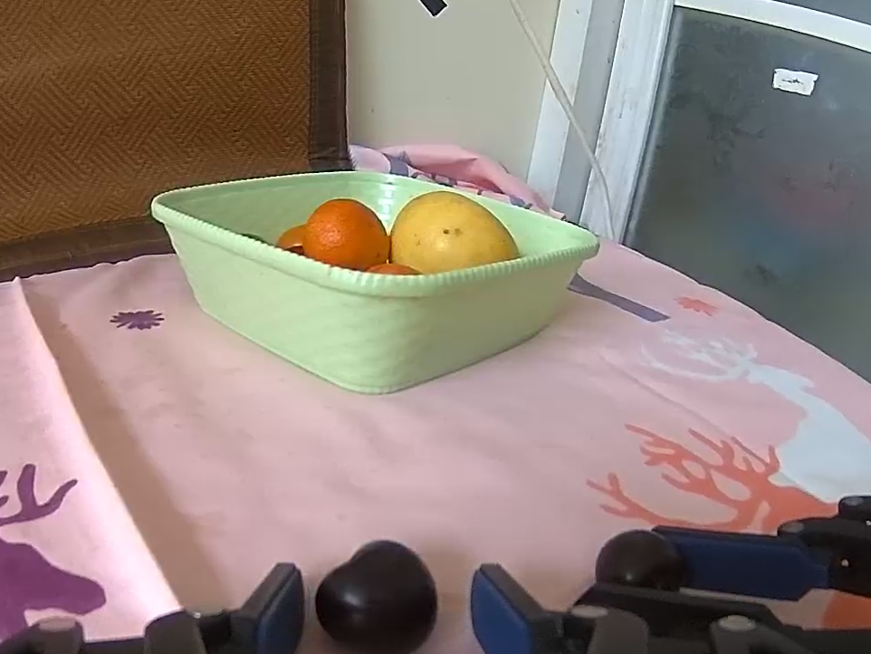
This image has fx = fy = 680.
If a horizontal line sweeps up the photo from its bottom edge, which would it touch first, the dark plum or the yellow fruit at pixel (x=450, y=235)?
the dark plum
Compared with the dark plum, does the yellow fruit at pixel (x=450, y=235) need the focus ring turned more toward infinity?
yes
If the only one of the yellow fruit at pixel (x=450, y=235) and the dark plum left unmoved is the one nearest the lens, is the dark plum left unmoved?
yes
